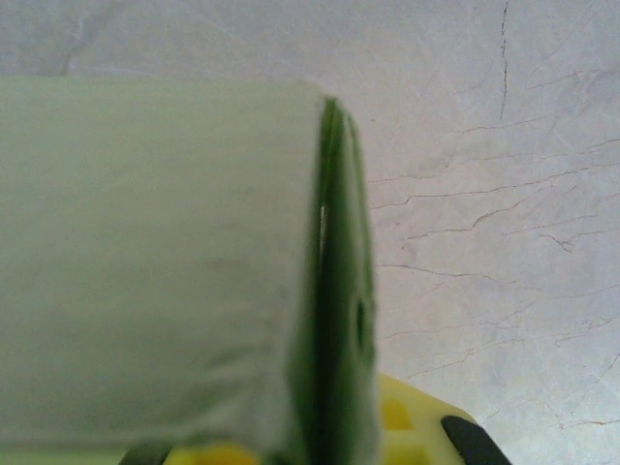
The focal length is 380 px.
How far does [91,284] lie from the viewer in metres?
0.126

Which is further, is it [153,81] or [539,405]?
[539,405]

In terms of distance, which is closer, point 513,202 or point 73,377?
point 73,377

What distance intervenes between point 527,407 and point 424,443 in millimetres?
179

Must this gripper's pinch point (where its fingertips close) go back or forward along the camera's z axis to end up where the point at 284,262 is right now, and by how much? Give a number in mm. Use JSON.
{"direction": "forward", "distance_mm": 43}

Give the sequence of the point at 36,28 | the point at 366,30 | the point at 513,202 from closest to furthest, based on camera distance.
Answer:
the point at 36,28 → the point at 366,30 → the point at 513,202

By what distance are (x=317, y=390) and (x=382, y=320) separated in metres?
0.097

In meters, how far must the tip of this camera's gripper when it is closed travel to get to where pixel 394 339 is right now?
0.085

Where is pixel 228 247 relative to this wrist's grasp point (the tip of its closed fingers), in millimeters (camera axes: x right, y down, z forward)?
(-28, -30, 39)

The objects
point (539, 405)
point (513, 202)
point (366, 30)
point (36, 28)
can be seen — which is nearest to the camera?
point (36, 28)

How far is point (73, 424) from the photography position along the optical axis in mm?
126

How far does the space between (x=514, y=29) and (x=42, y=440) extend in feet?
0.763

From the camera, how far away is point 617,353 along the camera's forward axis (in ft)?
0.670

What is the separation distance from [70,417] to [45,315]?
3.5 cm

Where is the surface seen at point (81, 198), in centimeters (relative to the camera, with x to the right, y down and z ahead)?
(-7.4, -1.2, 12.5)

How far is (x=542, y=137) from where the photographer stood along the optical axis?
0.167 meters

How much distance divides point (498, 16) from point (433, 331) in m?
0.135

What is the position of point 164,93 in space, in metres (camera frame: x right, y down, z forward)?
(-0.048, -0.048, 0.128)

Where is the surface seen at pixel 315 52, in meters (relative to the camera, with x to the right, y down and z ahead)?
(0.004, -0.066, 0.137)

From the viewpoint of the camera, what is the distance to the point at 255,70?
0.133 m

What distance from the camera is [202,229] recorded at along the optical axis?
0.426 feet

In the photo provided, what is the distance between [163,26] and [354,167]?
0.082 metres

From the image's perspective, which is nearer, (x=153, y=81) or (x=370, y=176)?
(x=153, y=81)

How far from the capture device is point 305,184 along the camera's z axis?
0.451ft

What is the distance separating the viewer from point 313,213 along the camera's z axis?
14.1 cm

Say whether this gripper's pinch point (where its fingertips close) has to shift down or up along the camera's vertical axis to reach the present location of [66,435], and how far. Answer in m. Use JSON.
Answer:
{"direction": "down", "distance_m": 0.032}

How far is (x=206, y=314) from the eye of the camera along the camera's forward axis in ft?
0.429
